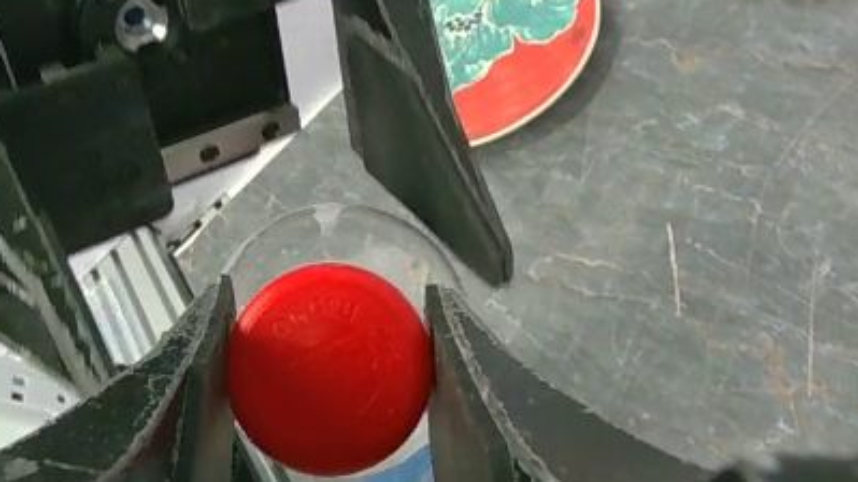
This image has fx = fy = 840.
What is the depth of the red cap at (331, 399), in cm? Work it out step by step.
Physical size ≈ 3.1 cm
Edge pixels: (331, 263), (331, 474)
Size in the image = 474 − 263 = 211 px
Depth = focal length × physical size / size in the image = 840 × 3.1 / 211 = 12.3 cm
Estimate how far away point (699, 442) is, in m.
0.498
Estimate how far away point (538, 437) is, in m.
0.082
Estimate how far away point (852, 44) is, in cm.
56.8
